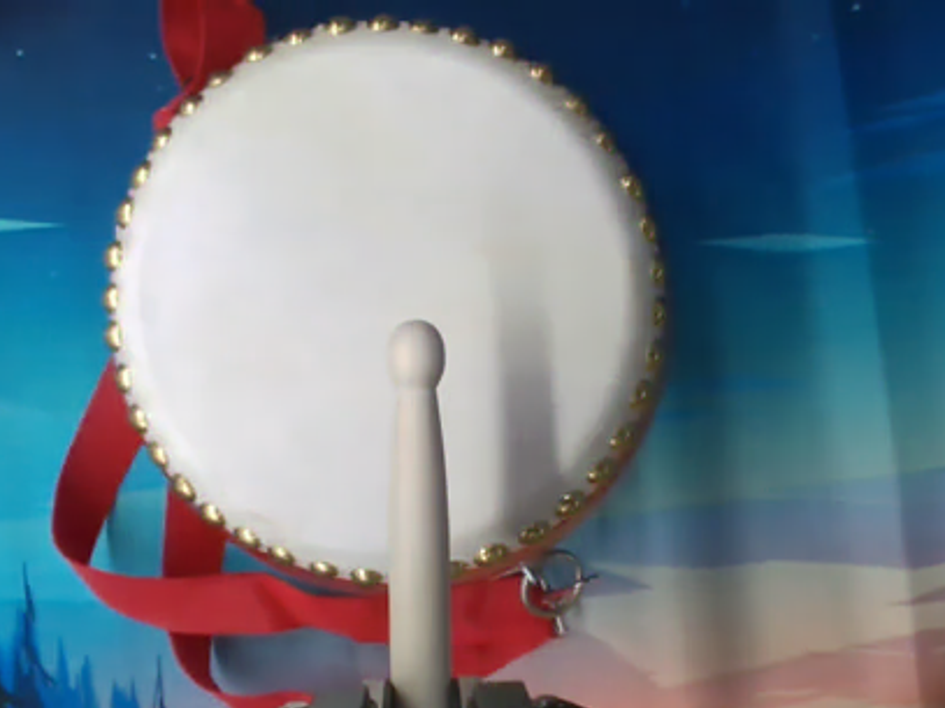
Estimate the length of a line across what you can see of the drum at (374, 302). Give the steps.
True size ~ 16.2 cm
Opposite edges: (113, 316), (662, 287)
Size in the image = sqrt((662 - 113)**2 + (316 - 287)**2) = 550 px
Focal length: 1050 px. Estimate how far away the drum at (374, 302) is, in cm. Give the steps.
Distance from the camera = focal length * true size / size in the image = 1050 * 16.2 / 550 = 30.9 cm
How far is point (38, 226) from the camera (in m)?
0.43
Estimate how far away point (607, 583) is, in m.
0.41
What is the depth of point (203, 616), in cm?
40.1
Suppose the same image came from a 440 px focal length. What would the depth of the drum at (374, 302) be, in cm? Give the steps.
Distance from the camera = focal length * true size / size in the image = 440 * 16.2 / 550 = 13.0 cm
